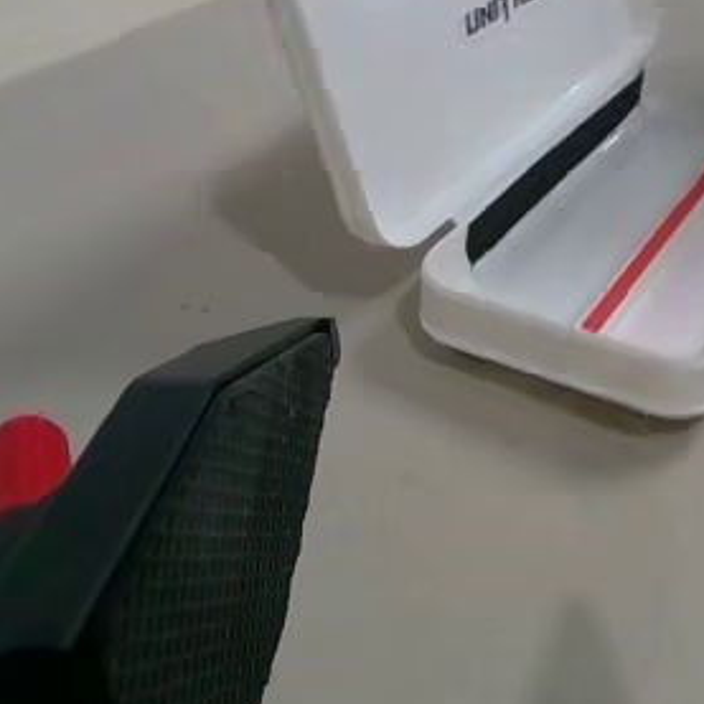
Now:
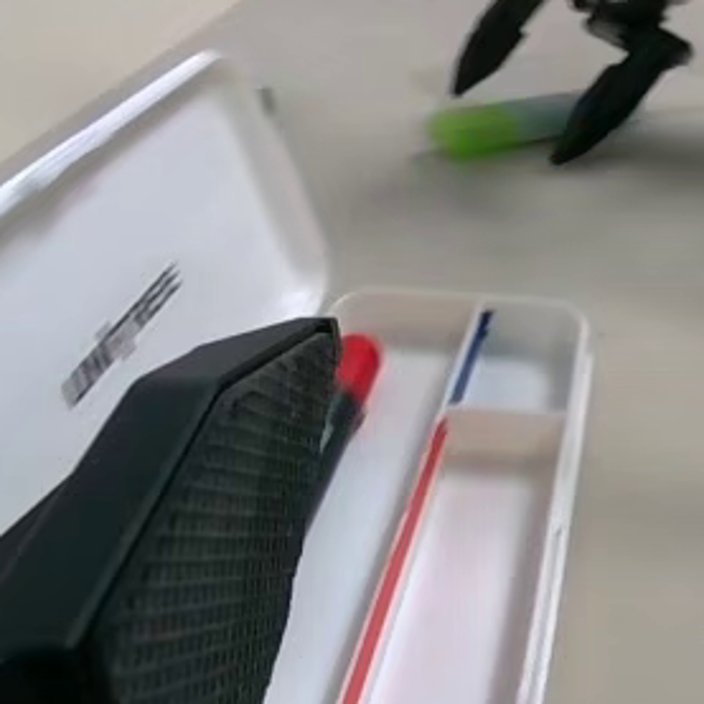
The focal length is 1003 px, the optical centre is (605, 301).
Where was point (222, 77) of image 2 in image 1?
out of view
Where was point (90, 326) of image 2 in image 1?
out of view
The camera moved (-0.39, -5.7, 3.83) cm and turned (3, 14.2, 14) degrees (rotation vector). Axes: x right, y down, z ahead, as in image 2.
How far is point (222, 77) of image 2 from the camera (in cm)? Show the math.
Match in image 1: out of view, so can't triangulate
Depth ≈ 26.8 cm
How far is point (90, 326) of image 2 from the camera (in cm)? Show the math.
Match in image 1: out of view, so can't triangulate
Depth ≈ 20.9 cm
